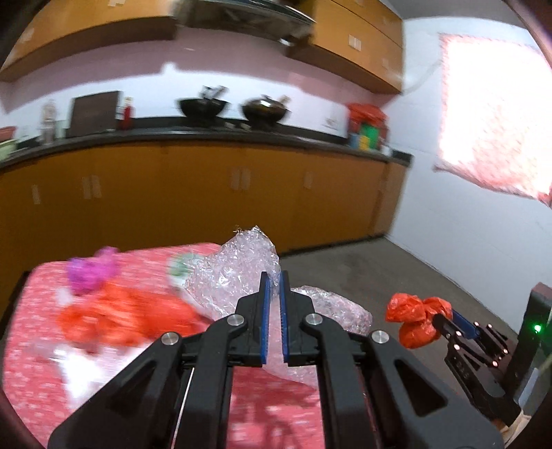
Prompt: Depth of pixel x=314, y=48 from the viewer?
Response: Around 111.1 centimeters.

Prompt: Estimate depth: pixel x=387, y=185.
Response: It's about 161.4 centimeters away.

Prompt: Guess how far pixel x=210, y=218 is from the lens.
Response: Pixel x=210, y=218 sits about 107.9 centimeters away.

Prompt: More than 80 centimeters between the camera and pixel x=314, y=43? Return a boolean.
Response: True

